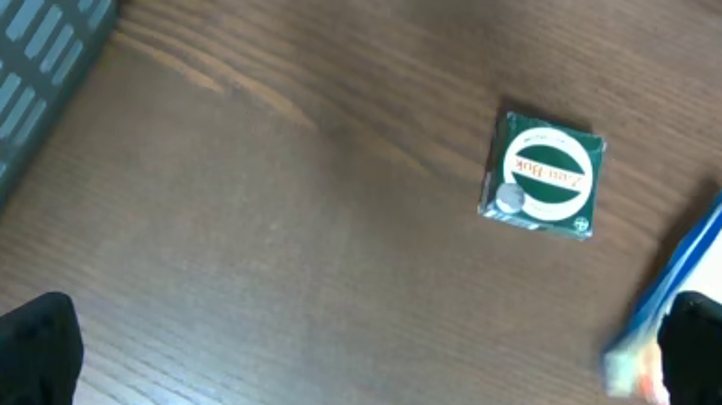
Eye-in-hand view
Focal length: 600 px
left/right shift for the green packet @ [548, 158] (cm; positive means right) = +10.9
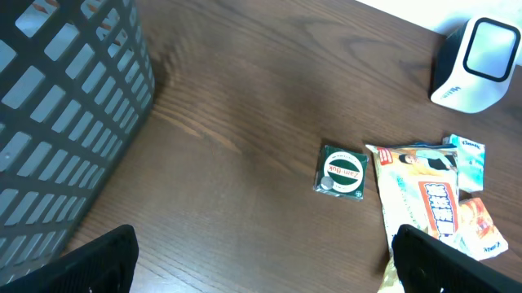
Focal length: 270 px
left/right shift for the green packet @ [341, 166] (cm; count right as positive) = +10.6
